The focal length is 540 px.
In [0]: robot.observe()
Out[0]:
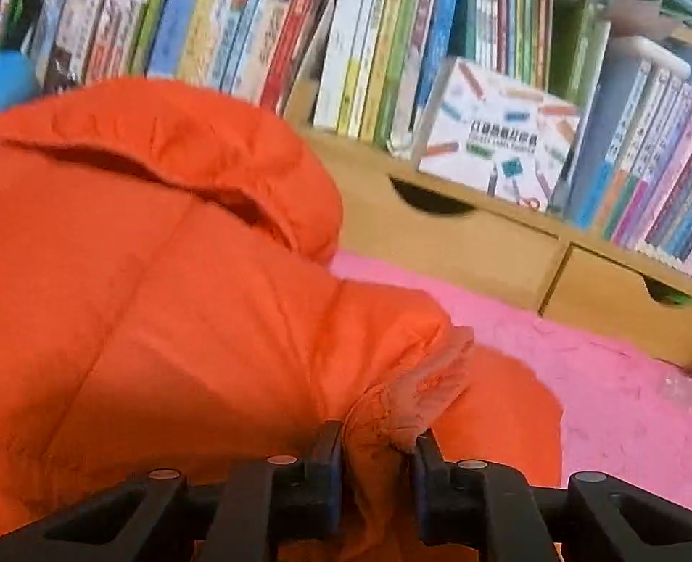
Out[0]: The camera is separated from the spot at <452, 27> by 43 cm.
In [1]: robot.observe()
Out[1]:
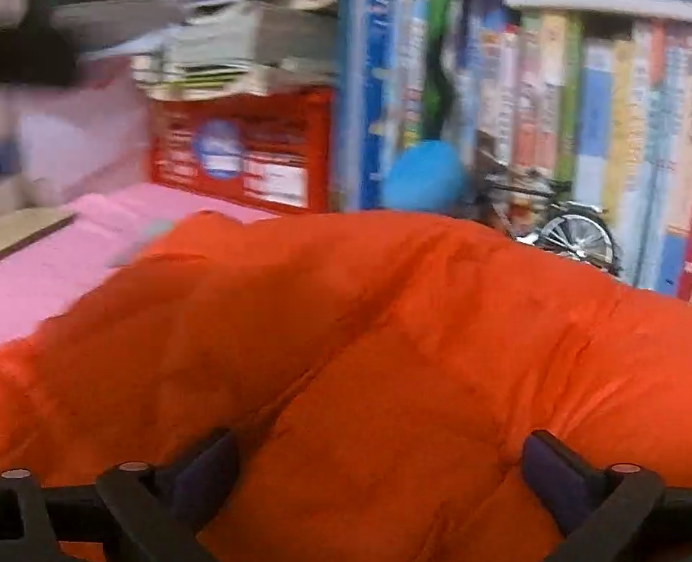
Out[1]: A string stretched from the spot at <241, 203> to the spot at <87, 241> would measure 21 cm.
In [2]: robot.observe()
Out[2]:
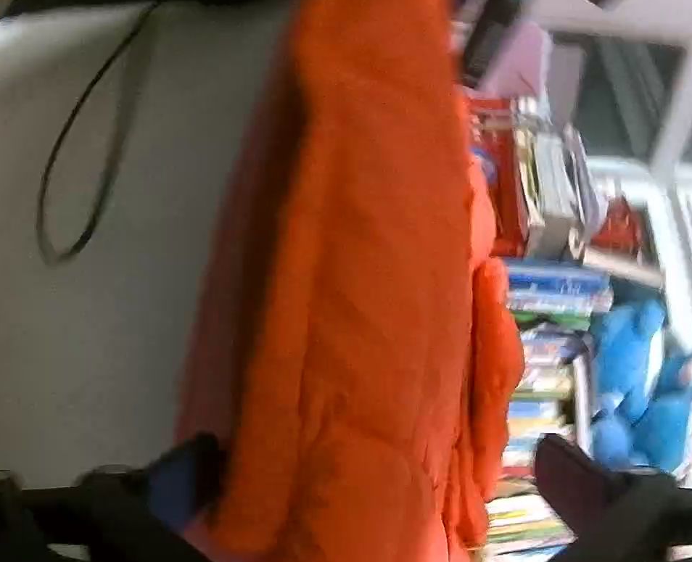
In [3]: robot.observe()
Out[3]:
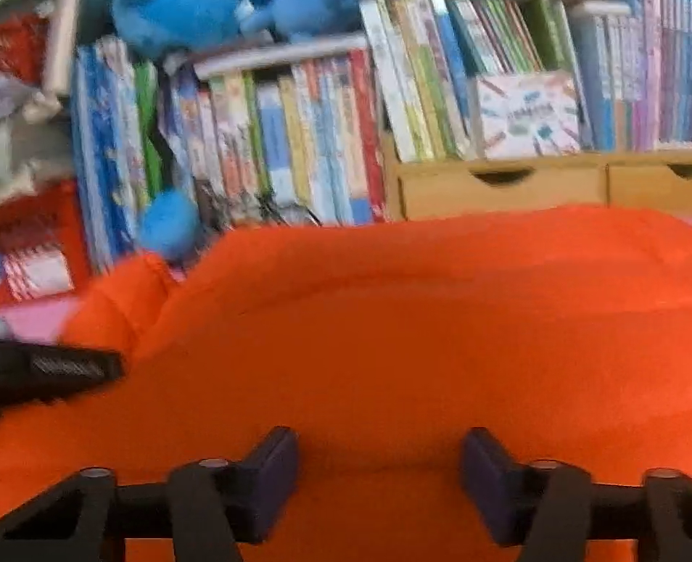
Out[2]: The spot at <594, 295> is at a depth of 80 cm.
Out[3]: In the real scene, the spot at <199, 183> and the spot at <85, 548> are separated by 58 cm, point to point.
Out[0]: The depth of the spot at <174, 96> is 33 cm.
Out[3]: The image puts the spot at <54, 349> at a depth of 21 cm.
